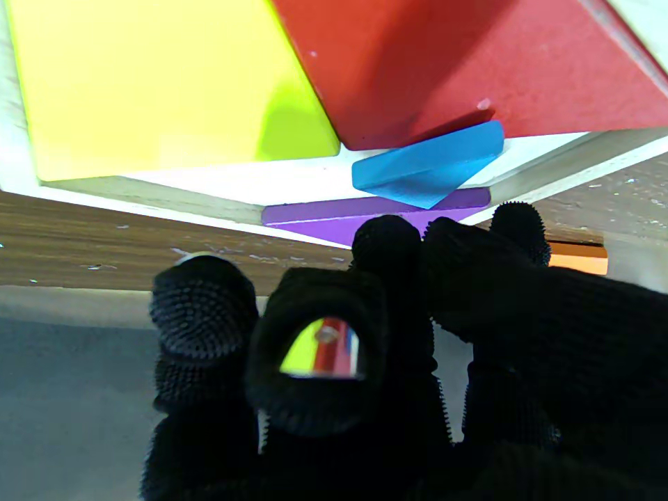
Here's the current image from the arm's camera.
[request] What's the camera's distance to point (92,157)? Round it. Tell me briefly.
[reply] Looks like 11 centimetres.
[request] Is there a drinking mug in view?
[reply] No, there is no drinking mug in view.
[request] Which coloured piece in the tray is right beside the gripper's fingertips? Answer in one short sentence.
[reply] The purple piece is right beside the fingertips.
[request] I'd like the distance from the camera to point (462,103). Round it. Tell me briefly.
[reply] Depth: 9 centimetres.
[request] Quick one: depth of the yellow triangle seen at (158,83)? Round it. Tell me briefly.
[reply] It's 8 centimetres away.
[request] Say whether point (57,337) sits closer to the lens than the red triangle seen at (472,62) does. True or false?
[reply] False.
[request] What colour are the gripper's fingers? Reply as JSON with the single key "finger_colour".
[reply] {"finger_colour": "black"}
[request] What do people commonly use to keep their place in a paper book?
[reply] A bookmark
